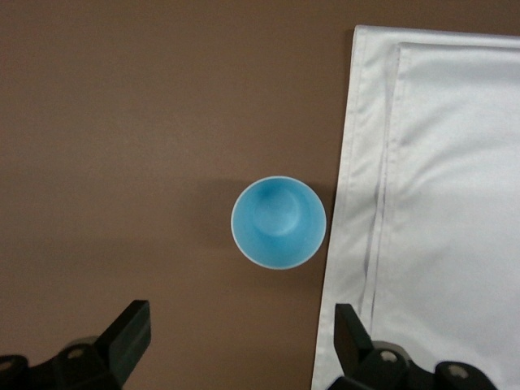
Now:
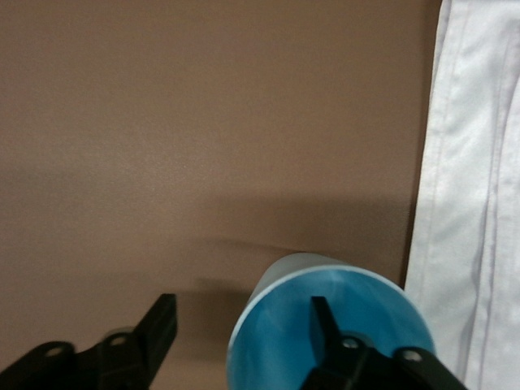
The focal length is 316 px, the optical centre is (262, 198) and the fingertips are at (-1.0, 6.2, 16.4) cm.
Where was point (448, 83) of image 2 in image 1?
[357, 82]
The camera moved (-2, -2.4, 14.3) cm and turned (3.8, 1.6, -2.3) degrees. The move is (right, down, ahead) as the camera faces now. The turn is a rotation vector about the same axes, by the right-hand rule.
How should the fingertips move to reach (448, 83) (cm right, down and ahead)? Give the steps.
Same point in image 1: (357, 82)
Lens distortion: small
Corrected for the turn = (357, 82) rotated by (-3.8, -1.6, 2.3) degrees = (350, 110)
Disparity in x = 350 - 448 = -98 px
Pixels from centre = 350 - 262 = 88 px
Depth = (focal length · move right - pixels from centre · move ahead) / disparity = (316 · (-2) - 88 · 14.3) / (-98) = (-632 - 1258.4) / (-98) = -1890.4 / (-98) = 19.3 cm
Right of the camera ≈ 11.5 cm
Down from the camera ≈ -7.1 cm
From the fingertips = (right, down, depth) - fingertips = (11.5, -7.1, 19.3) - (-1.0, 6.2, 16.4) = (12.5, -13.3, 2.9) cm
If I closed now, would that point be between the fingertips? no
